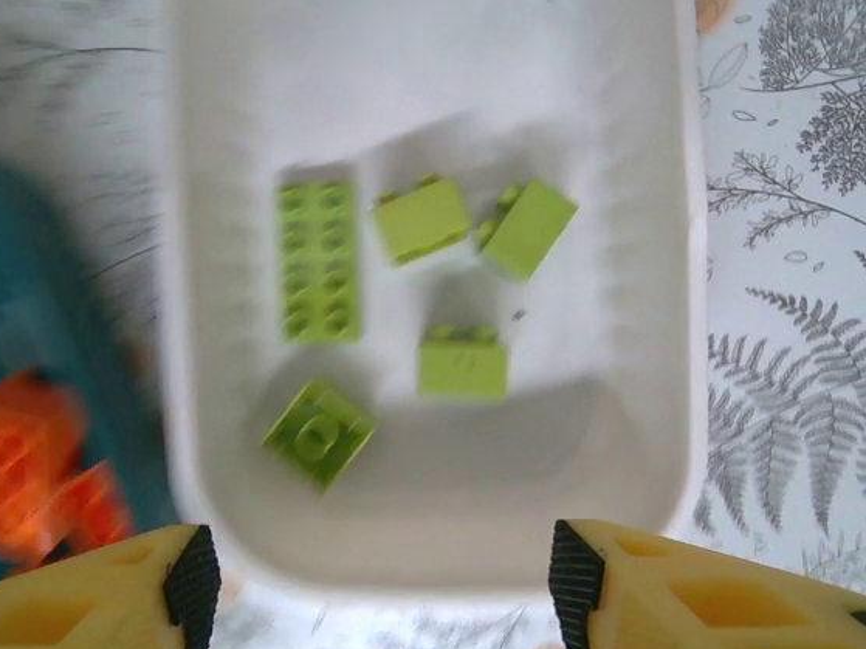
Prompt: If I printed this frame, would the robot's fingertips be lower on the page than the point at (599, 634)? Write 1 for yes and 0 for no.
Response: 0

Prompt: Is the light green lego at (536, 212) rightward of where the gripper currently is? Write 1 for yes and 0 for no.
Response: 1

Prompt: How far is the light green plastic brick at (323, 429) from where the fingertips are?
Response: ~14.1 cm

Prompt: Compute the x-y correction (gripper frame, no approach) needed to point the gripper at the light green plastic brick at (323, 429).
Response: left 2.1 cm / down 6.5 cm

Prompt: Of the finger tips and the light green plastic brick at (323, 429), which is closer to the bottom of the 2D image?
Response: the finger tips

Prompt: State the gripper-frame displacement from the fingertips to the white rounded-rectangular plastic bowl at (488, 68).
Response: right 4.5 cm / up 6.1 cm / forward 19.2 cm

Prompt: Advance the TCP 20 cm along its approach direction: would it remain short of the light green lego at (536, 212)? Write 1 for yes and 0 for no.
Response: 0

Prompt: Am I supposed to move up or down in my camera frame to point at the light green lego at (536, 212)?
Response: up

